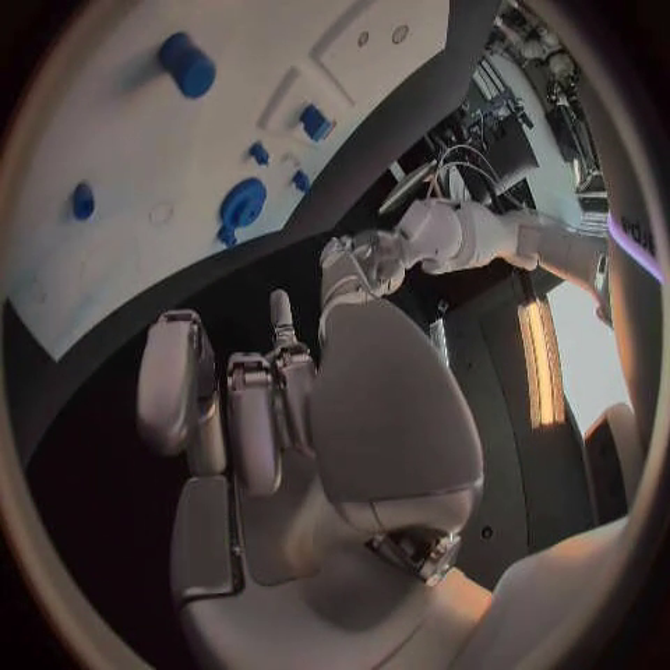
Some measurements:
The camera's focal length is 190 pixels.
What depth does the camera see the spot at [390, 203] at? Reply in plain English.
The distance from the camera to the spot at [390, 203] is 145.0 cm.
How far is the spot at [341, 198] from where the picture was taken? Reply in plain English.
Looking through the camera, the spot at [341, 198] is about 48.7 cm away.
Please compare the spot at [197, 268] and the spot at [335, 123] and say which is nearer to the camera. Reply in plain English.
Of the two, the spot at [197, 268] and the spot at [335, 123], the one nearest the camera is the spot at [335, 123].
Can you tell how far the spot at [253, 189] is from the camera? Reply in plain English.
Seen from the camera, the spot at [253, 189] lies at a depth of 17.6 cm.
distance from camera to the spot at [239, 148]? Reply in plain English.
The depth of the spot at [239, 148] is 12.7 cm.
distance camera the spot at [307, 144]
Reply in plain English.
Along the camera's viewing axis, the spot at [307, 144] is 18.9 cm out.
